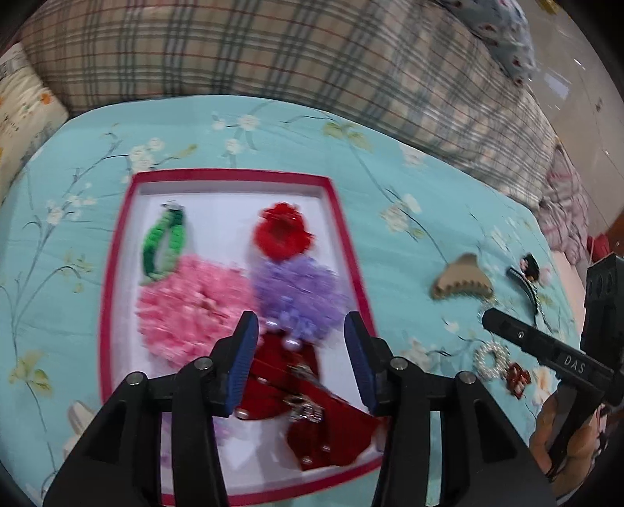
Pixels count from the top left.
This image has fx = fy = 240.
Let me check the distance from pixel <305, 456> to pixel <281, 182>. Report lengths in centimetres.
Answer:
approx. 25.4 cm
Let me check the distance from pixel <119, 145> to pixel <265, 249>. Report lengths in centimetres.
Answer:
approx. 23.1 cm
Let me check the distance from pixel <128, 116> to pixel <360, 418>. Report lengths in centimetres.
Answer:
approx. 43.5 cm
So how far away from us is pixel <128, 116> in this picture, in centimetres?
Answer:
approx. 22.5 cm
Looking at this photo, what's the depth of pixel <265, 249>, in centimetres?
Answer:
approx. 19.4 cm
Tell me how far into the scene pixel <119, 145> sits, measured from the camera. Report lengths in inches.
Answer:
approx. 8.2 in
